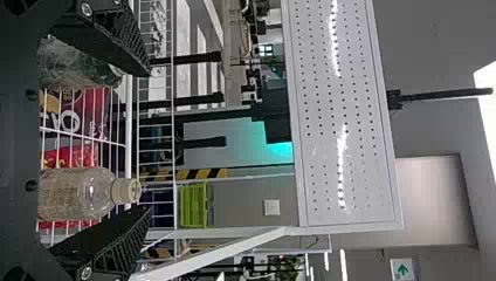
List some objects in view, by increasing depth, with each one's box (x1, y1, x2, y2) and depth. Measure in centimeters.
1. clear plastic bottle: [37, 167, 142, 220], 27.6 cm
2. white perforated metal panel: [283, 0, 401, 232], 48.6 cm
3. red snack package: [40, 88, 111, 139], 51.5 cm
4. green plastic crate: [180, 183, 209, 228], 180.9 cm

